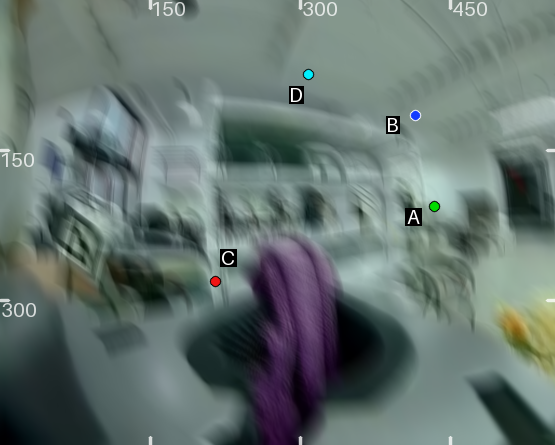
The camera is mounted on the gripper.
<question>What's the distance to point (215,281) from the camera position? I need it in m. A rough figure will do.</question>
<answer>The depth is 0.9m.</answer>
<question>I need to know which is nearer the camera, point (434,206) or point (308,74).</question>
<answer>Point (308,74) is in front.</answer>
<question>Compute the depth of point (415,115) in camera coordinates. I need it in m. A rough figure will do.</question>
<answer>About 2.0m from the camera.</answer>
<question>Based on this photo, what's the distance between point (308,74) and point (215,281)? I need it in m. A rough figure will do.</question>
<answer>Roughly 2.2m.</answer>
